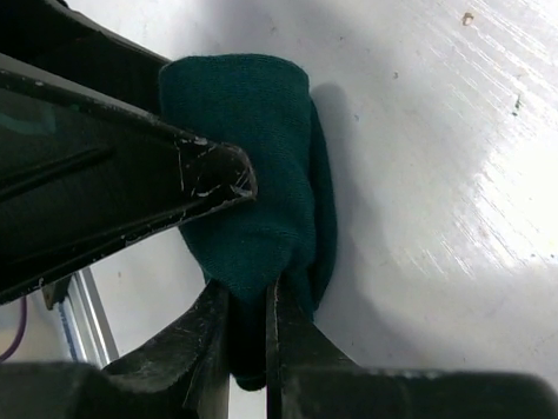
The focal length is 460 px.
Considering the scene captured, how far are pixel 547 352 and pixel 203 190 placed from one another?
8.9cm

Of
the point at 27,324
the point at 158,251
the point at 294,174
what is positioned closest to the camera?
the point at 294,174

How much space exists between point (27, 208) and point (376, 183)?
94 mm

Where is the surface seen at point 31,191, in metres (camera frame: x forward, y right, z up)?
(0.111, -0.061, 0.004)

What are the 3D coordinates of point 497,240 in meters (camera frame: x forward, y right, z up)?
(0.110, 0.052, -0.007)

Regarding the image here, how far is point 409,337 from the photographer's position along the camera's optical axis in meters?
0.130

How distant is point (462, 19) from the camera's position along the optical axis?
114 millimetres

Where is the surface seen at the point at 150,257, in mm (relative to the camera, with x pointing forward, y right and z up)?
(259, -73, -27)

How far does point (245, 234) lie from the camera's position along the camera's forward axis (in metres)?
0.130

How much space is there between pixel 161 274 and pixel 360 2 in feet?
0.564

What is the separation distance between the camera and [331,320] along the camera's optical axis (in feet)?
0.502

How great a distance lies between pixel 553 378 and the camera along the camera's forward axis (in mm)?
101

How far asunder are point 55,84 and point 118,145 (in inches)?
0.73

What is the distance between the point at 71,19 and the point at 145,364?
0.435ft

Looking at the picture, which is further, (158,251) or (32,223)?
(158,251)

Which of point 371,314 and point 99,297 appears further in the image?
point 99,297

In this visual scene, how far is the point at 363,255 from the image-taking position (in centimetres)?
14.2

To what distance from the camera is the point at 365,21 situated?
0.136 meters

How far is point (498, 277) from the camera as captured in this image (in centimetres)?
11.0

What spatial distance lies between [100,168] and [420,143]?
82 mm

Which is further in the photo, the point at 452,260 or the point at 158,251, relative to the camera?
the point at 158,251

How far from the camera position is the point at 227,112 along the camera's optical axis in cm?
12.9

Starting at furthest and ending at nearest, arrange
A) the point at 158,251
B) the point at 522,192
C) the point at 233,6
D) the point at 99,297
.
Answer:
the point at 99,297, the point at 158,251, the point at 233,6, the point at 522,192
